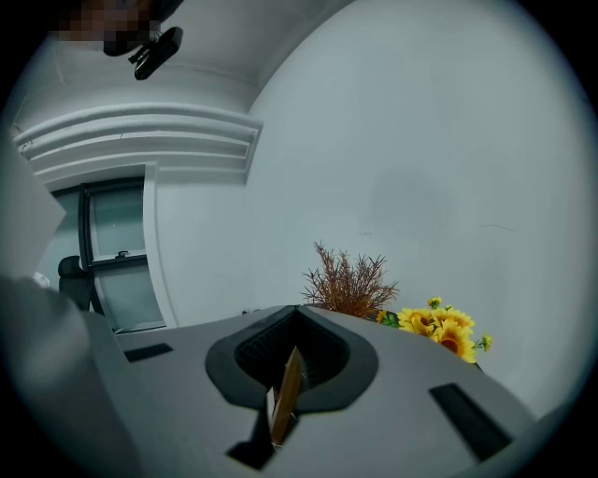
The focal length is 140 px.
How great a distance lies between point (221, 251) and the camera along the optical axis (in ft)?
4.386

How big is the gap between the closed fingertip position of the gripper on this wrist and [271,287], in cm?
118.3

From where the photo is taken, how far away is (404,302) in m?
0.410

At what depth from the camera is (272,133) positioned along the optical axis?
942mm

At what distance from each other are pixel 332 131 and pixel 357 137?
0.489ft

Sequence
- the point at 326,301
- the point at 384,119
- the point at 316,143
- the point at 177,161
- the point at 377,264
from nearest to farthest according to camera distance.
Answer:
1. the point at 377,264
2. the point at 326,301
3. the point at 384,119
4. the point at 316,143
5. the point at 177,161

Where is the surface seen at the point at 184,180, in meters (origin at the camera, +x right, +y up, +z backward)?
(-1.117, 0.562, -1.088)

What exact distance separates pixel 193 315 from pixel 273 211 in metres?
1.338

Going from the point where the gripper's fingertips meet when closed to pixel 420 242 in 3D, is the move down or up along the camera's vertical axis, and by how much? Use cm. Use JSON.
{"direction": "up", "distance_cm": 4.1}

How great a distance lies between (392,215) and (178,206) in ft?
5.284

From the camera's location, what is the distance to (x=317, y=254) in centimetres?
72.8

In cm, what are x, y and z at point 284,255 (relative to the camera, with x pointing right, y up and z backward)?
(-10.7, -11.7, -96.9)

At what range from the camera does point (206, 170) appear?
1.213 m

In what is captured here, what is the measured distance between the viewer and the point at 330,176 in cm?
61.2

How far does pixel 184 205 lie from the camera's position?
1.108 meters

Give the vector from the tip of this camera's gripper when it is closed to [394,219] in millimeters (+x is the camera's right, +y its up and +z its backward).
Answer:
(329, 116, -320)

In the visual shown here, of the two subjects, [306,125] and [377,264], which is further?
[306,125]

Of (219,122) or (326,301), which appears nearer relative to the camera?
(326,301)

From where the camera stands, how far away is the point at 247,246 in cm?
149.7

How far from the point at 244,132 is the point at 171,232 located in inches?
46.11

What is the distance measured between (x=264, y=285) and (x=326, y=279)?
1.086 meters

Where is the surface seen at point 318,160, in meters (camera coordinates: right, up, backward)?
(0.091, 0.393, -0.651)

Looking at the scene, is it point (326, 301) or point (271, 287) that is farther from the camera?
point (271, 287)

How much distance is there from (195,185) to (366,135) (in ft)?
4.842

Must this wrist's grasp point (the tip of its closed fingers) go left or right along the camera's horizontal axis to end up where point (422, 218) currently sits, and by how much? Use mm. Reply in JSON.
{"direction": "right", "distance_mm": 387}

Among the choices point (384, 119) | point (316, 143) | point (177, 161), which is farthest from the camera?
point (177, 161)

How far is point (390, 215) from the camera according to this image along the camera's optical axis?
1.432 ft
